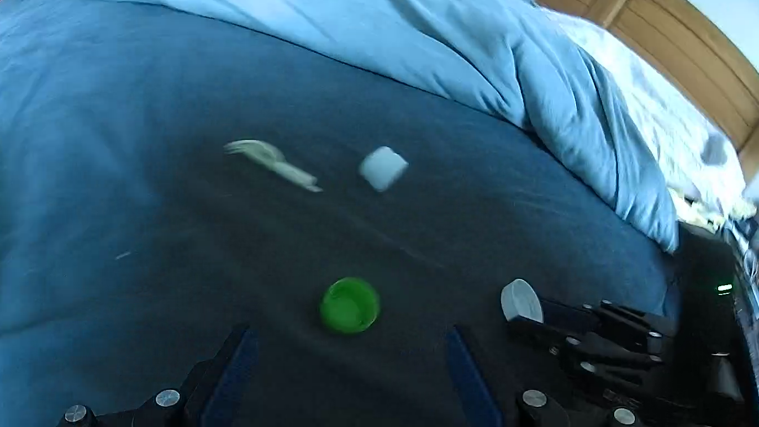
What's the actual width across the green cap? Looks like 3.0 centimetres.
Quick one: depth of the green cap? The camera is 15.6 centimetres from the green cap.
